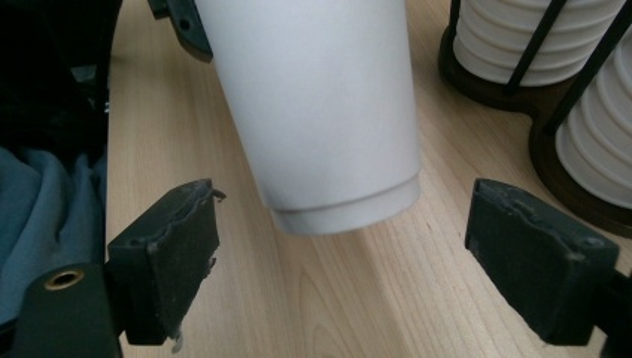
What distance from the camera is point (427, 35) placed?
270mm

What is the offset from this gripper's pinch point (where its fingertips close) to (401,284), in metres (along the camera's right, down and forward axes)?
(0.040, 0.050, 0.068)

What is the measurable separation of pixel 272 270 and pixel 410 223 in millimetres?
89

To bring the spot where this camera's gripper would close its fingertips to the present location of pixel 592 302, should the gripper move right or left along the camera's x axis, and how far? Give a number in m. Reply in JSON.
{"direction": "right", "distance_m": 0.047}

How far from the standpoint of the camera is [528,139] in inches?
8.23

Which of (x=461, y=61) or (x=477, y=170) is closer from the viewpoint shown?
(x=477, y=170)

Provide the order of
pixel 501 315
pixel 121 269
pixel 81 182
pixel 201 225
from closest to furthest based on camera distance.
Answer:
1. pixel 121 269
2. pixel 201 225
3. pixel 501 315
4. pixel 81 182

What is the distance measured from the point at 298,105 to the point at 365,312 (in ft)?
0.41

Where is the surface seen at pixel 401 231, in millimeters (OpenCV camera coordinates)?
(53, 31, 195)

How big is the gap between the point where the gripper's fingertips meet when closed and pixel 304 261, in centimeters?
9.4

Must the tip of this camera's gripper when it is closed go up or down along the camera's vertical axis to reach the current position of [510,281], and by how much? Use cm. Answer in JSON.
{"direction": "down", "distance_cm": 1.7}

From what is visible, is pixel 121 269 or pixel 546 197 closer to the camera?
pixel 121 269

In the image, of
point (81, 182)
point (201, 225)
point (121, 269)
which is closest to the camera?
point (121, 269)

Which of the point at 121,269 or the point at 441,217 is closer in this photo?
the point at 121,269

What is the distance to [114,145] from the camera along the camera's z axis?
10.65 inches

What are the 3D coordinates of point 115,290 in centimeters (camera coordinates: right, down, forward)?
(-4.0, 2.2, 6.5)

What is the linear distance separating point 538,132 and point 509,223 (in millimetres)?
157

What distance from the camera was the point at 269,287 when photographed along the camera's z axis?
0.19m

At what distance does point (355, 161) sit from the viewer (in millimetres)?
110

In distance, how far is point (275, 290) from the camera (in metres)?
0.19

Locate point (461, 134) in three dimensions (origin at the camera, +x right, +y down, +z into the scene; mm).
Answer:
(100, -30, 219)

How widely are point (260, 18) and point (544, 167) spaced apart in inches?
7.18

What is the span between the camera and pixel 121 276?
0.06 metres

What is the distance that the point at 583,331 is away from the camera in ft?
0.22

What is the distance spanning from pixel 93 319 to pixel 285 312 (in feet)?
0.47

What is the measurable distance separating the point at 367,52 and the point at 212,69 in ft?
0.75

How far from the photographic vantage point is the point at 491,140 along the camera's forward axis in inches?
8.40
